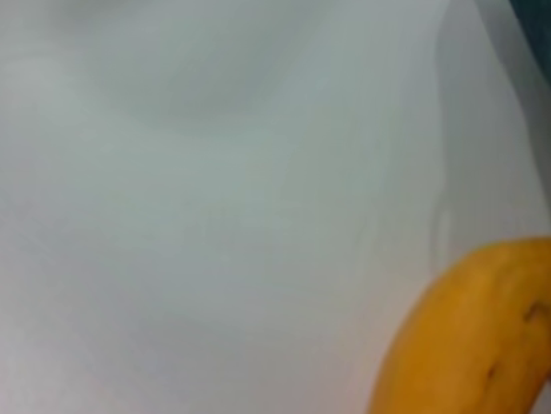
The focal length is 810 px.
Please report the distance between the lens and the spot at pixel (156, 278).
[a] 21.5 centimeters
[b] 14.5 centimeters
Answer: [a] 21.5 centimeters
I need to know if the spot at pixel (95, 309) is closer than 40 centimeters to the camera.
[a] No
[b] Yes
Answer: [b] Yes
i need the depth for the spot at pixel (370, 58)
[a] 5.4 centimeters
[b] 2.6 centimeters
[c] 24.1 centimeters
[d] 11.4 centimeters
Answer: [c] 24.1 centimeters
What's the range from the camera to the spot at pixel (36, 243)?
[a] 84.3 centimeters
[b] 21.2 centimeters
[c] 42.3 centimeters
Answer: [b] 21.2 centimeters
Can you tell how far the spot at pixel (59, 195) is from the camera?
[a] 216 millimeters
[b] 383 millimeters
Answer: [a] 216 millimeters
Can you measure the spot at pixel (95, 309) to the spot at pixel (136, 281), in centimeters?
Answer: 1.3 centimeters.
